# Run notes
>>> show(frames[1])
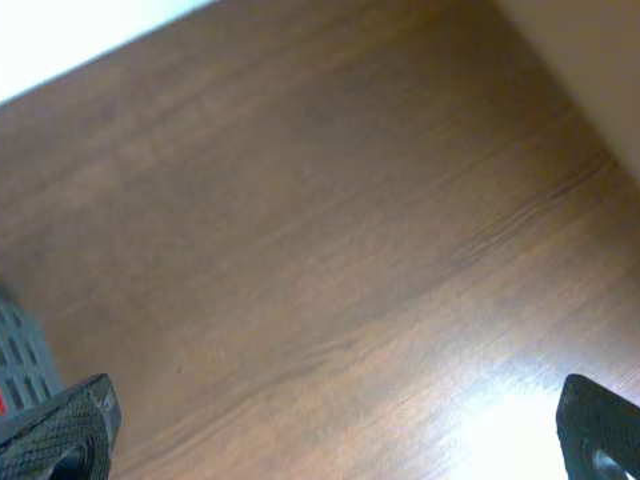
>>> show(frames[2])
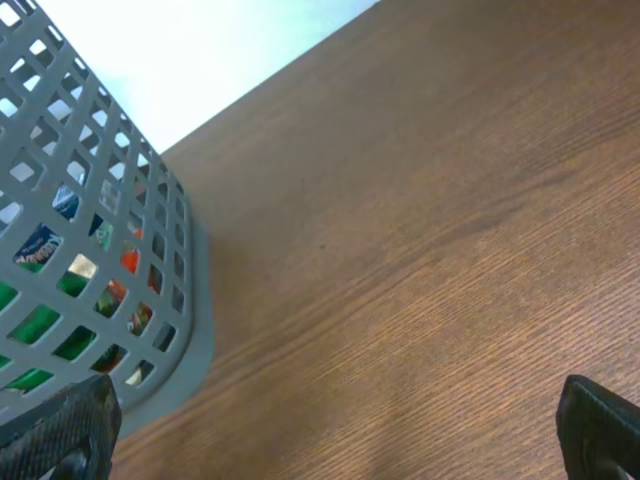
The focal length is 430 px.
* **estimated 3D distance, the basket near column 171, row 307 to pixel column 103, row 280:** 52 millimetres
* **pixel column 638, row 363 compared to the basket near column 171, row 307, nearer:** Pixel column 638, row 363
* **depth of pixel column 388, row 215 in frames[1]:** 465 millimetres
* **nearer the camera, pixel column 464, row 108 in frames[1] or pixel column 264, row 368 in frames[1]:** Pixel column 264, row 368 in frames[1]
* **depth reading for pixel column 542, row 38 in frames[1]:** 497 millimetres
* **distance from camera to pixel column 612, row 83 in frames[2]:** 285 millimetres
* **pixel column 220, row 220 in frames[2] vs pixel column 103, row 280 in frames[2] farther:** Pixel column 220, row 220 in frames[2]
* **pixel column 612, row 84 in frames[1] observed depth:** 447 millimetres
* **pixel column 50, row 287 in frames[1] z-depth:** 441 millimetres
